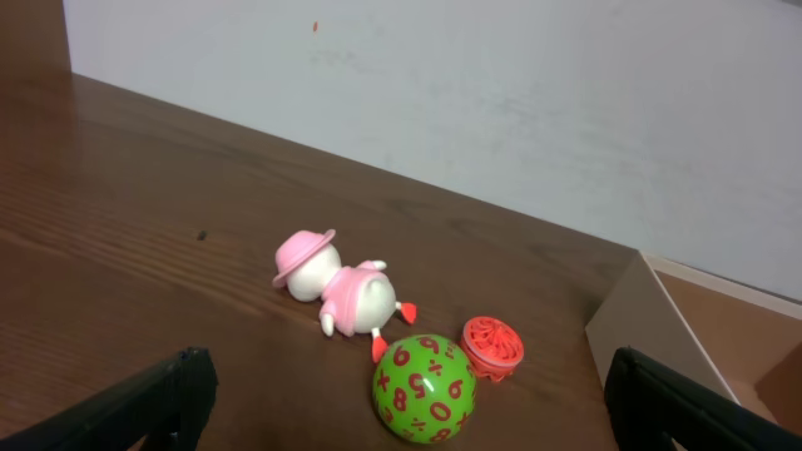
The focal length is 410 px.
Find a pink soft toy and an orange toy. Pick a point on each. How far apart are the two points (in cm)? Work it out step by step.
Pink soft toy: at (355, 290), depth ≈ 31.3 cm
Orange toy: at (491, 343), depth ≈ 32.8 cm
Difference in the image plane ≈ 11.7 cm
Depth difference = 32.8 − 31.3 = 1.5 cm
Total distance = √(difference in the image plane² + depth difference²) = √(11.7² + 1.5²) = 11.8 cm
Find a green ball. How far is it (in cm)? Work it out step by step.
Location: (424, 380)
Opposite edges: (372, 388), (474, 388)
Span in the image = 474 − 372 = 102 px
True span ≈ 6.2 cm
Distance = focal length × true span ÷ span in the image = 410 × 6.2 ÷ 102 = 24.9 cm
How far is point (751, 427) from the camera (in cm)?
6.0
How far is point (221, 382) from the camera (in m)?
0.263
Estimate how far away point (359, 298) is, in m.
0.309
